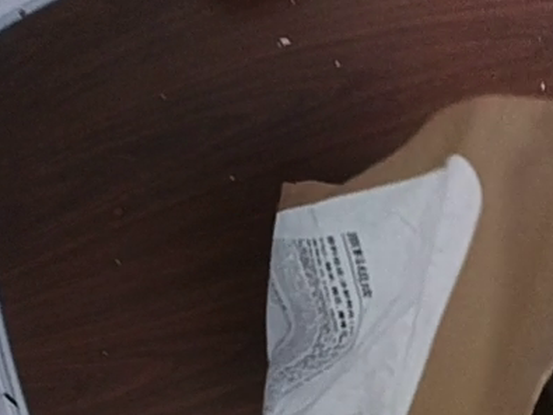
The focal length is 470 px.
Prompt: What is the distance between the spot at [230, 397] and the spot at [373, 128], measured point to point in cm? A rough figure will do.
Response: Approximately 27 cm.

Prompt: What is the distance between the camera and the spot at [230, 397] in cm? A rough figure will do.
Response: Around 38 cm.

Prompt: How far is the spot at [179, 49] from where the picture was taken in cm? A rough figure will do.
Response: Roughly 45 cm from the viewpoint.

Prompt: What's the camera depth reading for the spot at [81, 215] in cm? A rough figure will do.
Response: 43 cm.

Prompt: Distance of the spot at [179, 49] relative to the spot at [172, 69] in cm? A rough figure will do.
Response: 2 cm or so.

